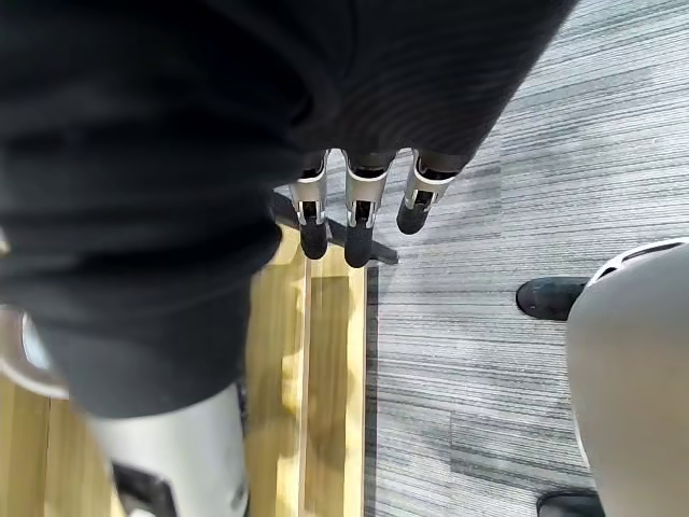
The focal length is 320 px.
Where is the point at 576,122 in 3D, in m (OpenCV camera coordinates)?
(0.360, -0.226, 0.481)

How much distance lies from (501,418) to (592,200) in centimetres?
35.1

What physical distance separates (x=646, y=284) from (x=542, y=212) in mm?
423

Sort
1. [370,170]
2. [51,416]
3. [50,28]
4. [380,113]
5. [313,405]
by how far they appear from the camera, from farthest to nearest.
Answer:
[313,405]
[51,416]
[370,170]
[380,113]
[50,28]

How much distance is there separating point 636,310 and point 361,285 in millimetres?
427

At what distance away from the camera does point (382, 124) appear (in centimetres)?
7.1

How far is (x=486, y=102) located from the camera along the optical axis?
0.224 feet

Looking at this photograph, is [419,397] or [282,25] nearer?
[282,25]

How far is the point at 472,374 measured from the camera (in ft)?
1.73

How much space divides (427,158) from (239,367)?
84mm

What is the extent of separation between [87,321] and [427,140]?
78 millimetres

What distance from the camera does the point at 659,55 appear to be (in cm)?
43.5

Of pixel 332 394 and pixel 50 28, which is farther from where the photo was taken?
pixel 332 394

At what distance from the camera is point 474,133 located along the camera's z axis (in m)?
0.08

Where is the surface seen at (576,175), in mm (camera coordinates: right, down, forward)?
(356, -145, 477)

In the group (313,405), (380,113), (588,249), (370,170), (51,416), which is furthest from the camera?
(313,405)

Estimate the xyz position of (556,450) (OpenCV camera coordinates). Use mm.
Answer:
(317, 255, 464)

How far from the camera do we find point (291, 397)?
0.39 meters

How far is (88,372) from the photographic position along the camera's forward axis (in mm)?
46

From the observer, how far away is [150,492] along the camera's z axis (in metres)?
0.05

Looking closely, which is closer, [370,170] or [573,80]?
[370,170]

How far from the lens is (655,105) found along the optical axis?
0.44 metres

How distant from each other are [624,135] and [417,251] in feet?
1.10
